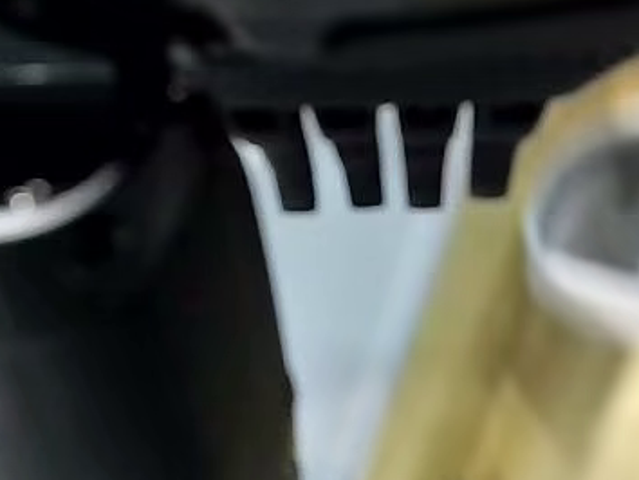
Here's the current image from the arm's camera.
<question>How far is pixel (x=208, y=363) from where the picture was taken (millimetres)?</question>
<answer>75</answer>
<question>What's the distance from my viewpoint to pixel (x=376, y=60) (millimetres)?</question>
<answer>61</answer>
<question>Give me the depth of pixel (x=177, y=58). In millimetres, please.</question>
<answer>63</answer>
